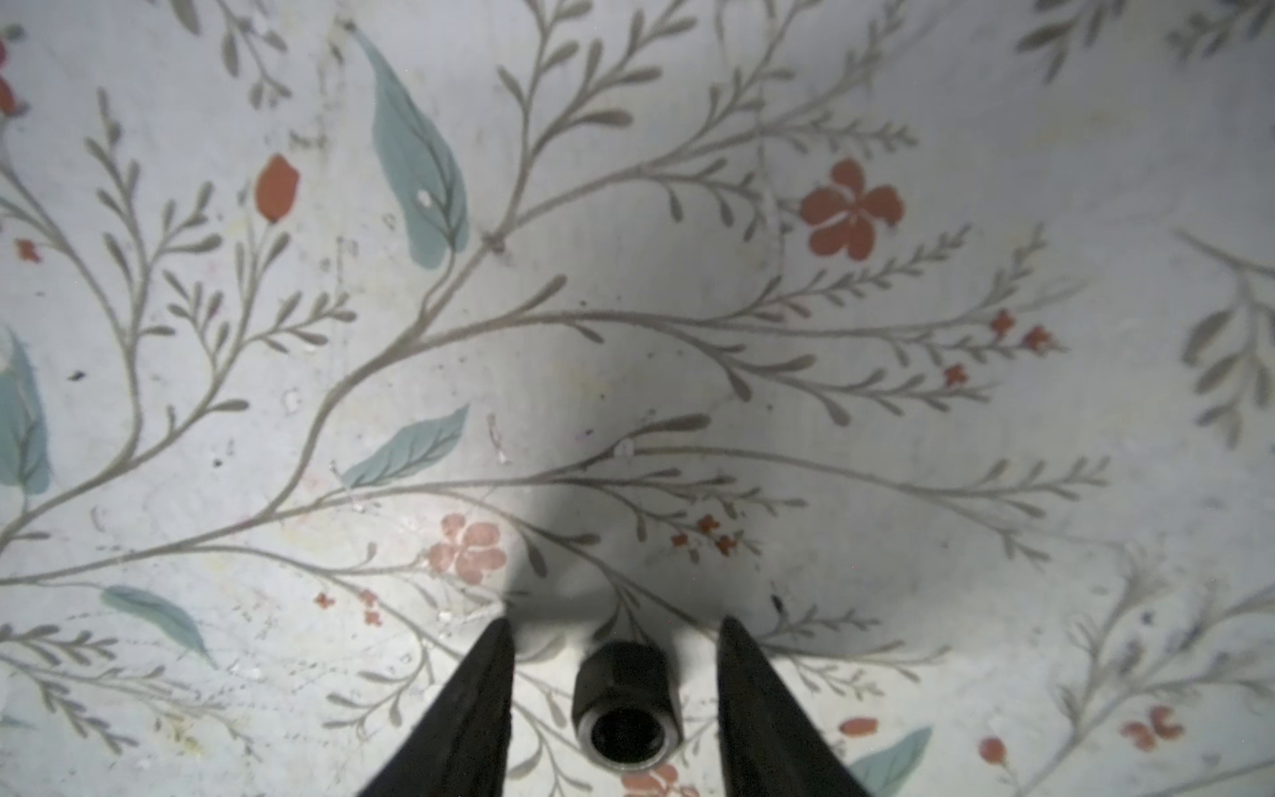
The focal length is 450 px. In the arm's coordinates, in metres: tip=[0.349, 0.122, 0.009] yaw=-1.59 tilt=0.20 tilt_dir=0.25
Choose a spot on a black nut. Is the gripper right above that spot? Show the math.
Black nut: pixel (621, 704)
Spot straight below the gripper: (610, 643)
Error right in the picture ≈ 0.002 m
Error up in the picture ≈ -0.005 m
Picture right, in the arm's axes = (cos(yaw), sin(yaw)) = (cos(-1.59), sin(-1.59)) = (-0.019, -1.000)
Picture up, in the arm's axes = (-sin(yaw), cos(yaw)) = (1.000, -0.019)
Move = error right · picture right + error up · picture up = 0.002 · (-0.019, -1.000) + (-0.005) · (1.000, -0.019) = (-0.005, -0.002) m
Target = tip + move = (0.349, 0.122) + (-0.005, -0.002) = (0.344, 0.120) m
Length of the move = √((-0.005)² + (-0.002)²) = 0.005 m
Lined up (within 0.02 m)? 0.005 < 0.02, so yes
